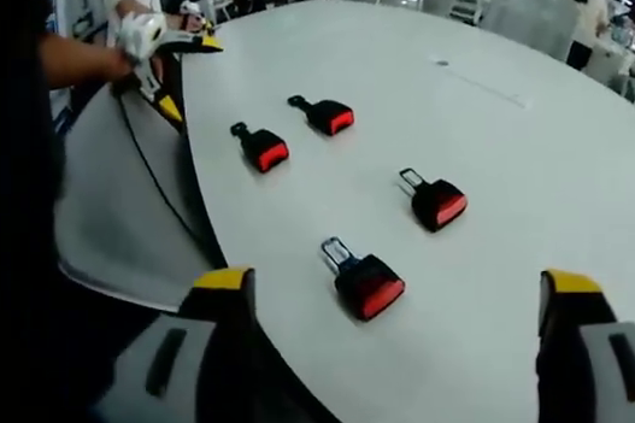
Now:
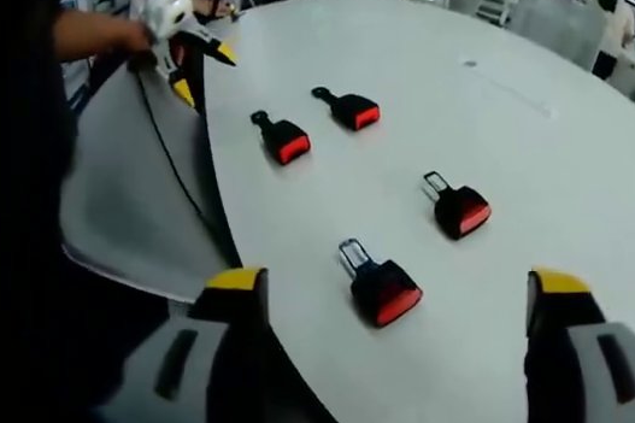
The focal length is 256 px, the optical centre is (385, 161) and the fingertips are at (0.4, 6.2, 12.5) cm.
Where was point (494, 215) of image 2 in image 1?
[470, 205]
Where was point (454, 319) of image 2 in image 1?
[439, 309]
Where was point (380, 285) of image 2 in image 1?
[362, 279]
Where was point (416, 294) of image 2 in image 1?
[398, 286]
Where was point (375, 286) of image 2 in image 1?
[358, 280]
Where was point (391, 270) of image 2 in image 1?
[372, 264]
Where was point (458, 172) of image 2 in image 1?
[433, 168]
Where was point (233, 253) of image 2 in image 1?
[219, 259]
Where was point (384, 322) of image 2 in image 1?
[370, 315]
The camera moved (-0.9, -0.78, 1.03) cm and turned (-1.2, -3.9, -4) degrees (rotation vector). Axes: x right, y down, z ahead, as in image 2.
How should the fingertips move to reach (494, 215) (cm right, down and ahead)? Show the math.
In image 1: (470, 205)
Lens distortion: small
With the camera's turn undone = (470, 205) rotated by (1.2, 3.9, 4) degrees = (486, 207)
Shift in x = 486 − 494 = -8 px, too small to triangulate
Depth by eye ≈ 28.1 cm
Right of the camera ≈ 13.0 cm
Down from the camera ≈ 6.4 cm
Offset = (right, down, depth) − fingertips = (13.0, 6.4, 28.1) − (0.4, 6.2, 12.5) = (12.6, 0.2, 15.6) cm
Would closing now pinch that exact spot? no
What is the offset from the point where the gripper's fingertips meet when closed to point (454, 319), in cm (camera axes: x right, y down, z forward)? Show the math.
In image 1: (439, 309)
Lens distortion: too large to triangulate
Depth by eye ≈ 19.5 cm
Right of the camera ≈ 6.3 cm
Down from the camera ≈ 14.5 cm
Offset = (right, down, depth) − fingertips = (6.3, 14.5, 19.5) − (0.4, 6.2, 12.5) = (5.9, 8.3, 7.0) cm
Would closing now pinch that exact spot? no
